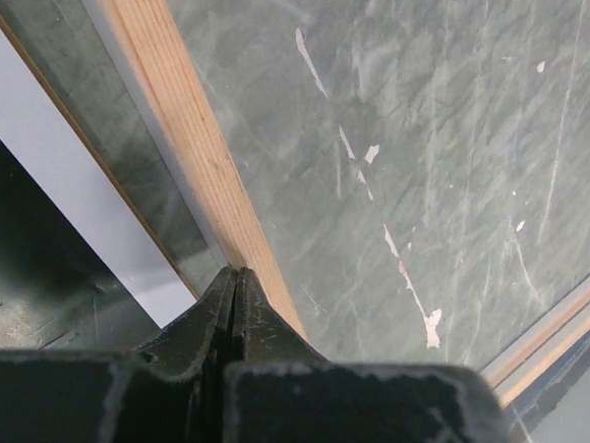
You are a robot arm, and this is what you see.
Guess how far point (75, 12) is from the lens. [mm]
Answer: 107 millimeters.
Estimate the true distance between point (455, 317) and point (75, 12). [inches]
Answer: 10 inches.
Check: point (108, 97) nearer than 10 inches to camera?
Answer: Yes.
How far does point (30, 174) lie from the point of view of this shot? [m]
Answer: 0.11 meters.
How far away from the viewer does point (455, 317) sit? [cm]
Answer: 28 centimeters.
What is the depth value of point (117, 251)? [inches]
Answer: 5 inches.
